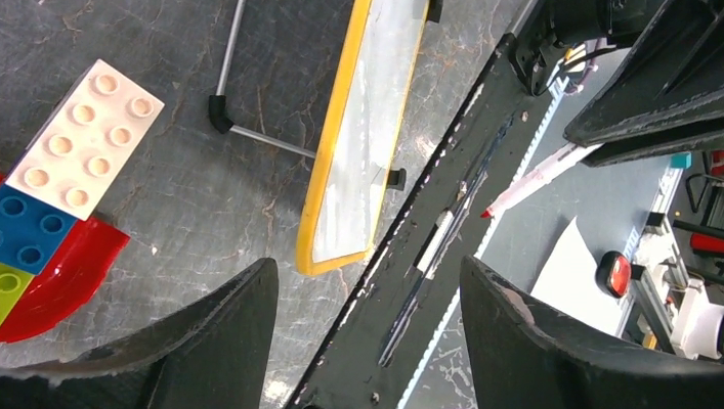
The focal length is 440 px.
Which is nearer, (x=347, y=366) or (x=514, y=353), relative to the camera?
(x=514, y=353)

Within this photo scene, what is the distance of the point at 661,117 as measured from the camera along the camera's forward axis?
0.170 meters

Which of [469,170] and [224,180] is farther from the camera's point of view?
[469,170]

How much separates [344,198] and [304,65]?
0.563 ft

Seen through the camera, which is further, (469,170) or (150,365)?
(469,170)

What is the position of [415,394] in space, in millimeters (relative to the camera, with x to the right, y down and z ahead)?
(55, 195, 450)

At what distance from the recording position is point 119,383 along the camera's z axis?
0.190 feet

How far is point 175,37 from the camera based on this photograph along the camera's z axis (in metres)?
0.281

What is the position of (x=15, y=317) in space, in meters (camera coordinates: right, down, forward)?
(-0.173, 0.057, 0.223)

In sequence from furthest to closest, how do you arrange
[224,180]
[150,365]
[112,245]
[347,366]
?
[347,366], [224,180], [112,245], [150,365]

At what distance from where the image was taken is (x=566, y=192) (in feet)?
1.963

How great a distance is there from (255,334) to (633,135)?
0.167 m

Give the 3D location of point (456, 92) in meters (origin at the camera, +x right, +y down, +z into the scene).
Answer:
(0.095, -0.113, 0.444)

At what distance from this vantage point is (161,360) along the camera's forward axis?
0.070m

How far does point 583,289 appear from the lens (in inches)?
25.67

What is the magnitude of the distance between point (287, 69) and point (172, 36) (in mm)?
81

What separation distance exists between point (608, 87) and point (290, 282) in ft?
0.837

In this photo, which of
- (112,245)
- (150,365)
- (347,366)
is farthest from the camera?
(347,366)

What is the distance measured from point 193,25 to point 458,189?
0.290 meters

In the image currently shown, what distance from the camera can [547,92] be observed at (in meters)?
0.542

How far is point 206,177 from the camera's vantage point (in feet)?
0.989

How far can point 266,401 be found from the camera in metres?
0.348

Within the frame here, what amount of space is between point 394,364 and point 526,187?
27.9cm
